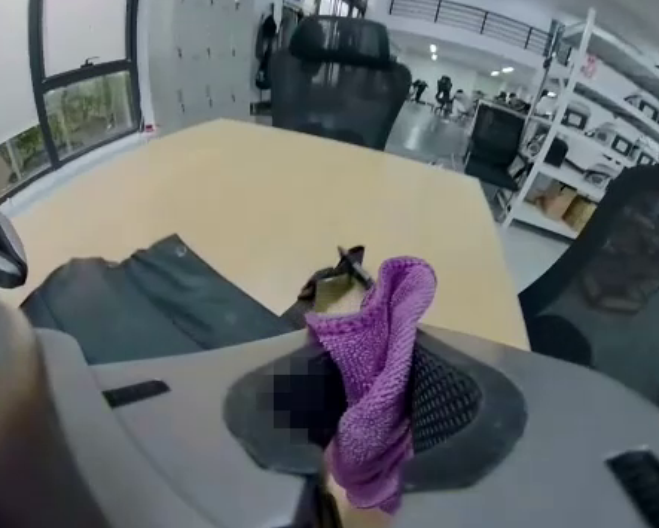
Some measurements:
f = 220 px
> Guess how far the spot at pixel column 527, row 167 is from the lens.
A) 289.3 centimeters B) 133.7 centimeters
B
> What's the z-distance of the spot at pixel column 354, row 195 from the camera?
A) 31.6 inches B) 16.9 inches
B
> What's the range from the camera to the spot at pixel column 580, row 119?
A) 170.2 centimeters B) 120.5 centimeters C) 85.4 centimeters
C
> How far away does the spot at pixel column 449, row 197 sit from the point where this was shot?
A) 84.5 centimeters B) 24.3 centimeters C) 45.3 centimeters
C
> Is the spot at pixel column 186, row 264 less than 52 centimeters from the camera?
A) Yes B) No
A
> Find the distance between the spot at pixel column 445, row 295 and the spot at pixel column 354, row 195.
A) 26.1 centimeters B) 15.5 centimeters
A
